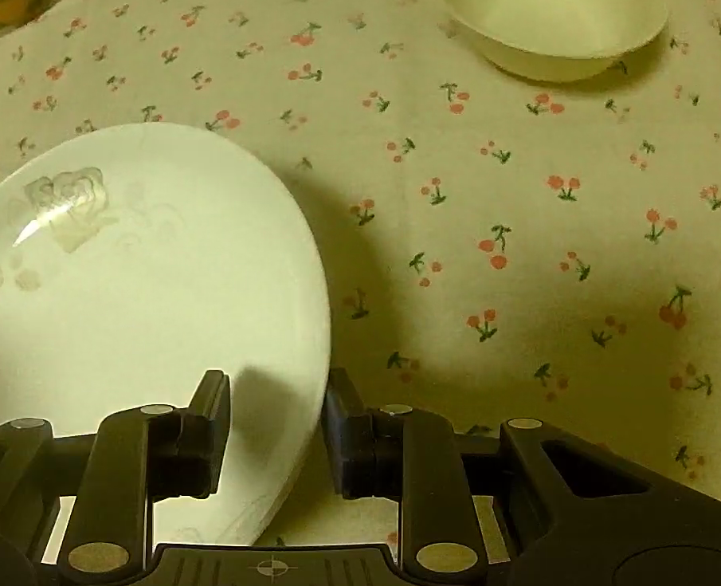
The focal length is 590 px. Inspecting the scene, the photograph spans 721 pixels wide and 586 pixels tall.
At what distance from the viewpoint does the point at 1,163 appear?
0.281m

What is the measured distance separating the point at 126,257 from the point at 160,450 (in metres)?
0.111

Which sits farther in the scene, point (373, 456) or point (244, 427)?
point (244, 427)

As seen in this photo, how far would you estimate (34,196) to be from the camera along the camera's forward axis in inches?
7.49

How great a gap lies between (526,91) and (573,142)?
0.114 ft

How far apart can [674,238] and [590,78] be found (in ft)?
0.293

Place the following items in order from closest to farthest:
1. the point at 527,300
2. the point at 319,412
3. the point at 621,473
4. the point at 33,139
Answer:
the point at 621,473, the point at 319,412, the point at 527,300, the point at 33,139

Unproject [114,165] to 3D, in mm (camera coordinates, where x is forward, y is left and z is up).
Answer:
(187, 83, 43)

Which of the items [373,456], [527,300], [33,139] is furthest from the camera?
[33,139]

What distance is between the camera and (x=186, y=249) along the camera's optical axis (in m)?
0.179

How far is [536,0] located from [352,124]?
12.4cm

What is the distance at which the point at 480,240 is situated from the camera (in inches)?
9.11

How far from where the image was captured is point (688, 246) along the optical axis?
8.56 inches

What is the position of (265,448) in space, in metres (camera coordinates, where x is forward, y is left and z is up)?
(0.141, 0.022, -0.038)

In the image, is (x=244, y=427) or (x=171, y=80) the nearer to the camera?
(x=244, y=427)

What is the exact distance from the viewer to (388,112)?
26.2cm

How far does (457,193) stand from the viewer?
0.241 metres

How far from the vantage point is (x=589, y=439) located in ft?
0.640

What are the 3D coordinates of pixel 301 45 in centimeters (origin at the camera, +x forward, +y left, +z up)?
(28.7, 2.8, 12.7)

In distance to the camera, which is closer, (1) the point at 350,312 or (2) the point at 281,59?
(1) the point at 350,312

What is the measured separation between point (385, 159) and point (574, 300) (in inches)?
3.91

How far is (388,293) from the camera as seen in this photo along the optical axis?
227 mm

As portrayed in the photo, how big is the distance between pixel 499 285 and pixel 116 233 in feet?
0.462
